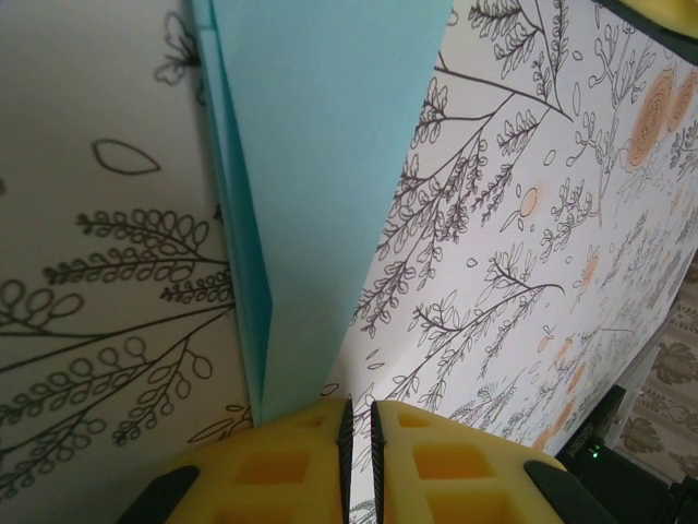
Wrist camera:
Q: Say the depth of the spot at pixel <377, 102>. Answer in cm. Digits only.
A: 6.7
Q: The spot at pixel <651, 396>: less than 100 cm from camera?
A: Yes.
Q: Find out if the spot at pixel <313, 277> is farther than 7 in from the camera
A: No.
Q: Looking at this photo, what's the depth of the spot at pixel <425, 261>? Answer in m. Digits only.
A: 0.097
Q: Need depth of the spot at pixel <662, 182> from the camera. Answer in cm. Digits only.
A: 23.0
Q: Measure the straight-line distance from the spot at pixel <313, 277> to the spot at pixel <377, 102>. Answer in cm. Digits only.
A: 3.0
